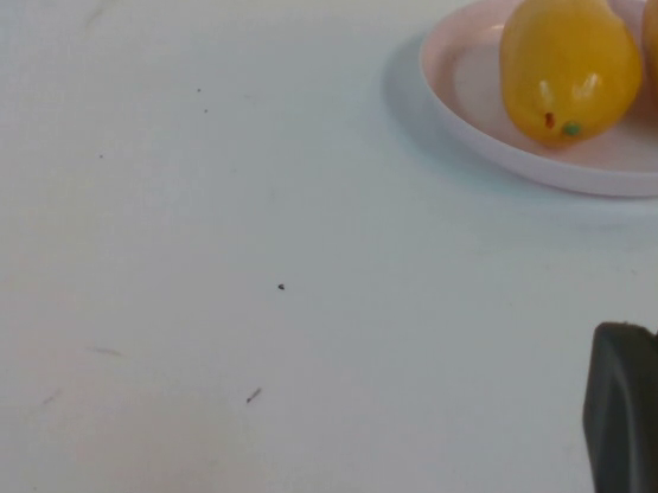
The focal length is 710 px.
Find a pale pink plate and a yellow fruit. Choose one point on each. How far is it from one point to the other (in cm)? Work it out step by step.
Pale pink plate: pixel (649, 155), depth ≈ 34.8 cm
Yellow fruit: pixel (570, 56), depth ≈ 31.5 cm
Difference in the image plane ≈ 6.2 cm
Depth difference = 34.8 - 31.5 = 3.3 cm
Total distance = √(difference in the image plane² + depth difference²) = √(6.2² + 3.3²) = 7.0 cm
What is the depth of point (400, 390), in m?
0.25
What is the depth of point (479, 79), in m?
0.40
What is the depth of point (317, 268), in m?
0.29
